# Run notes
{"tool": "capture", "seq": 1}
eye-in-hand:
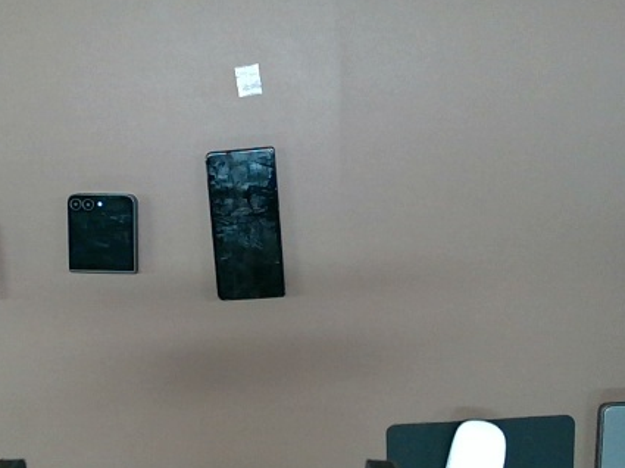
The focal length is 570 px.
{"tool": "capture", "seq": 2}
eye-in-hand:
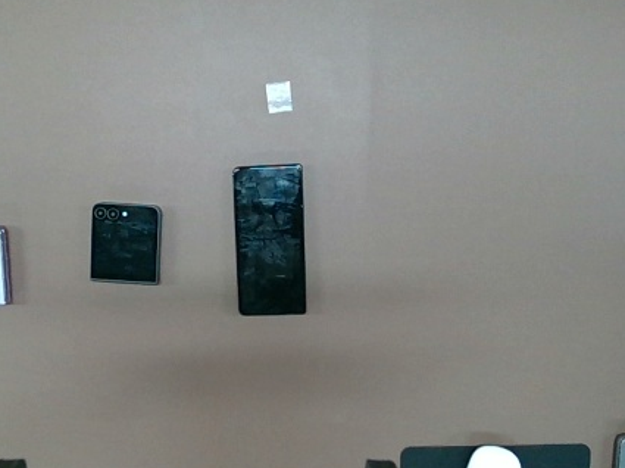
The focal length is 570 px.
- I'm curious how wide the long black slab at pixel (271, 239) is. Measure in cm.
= 7.0
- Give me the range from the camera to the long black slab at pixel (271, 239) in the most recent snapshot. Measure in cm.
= 59.5
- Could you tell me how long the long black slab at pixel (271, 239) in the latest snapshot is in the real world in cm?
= 15.6
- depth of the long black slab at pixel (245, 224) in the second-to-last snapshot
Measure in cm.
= 59.6
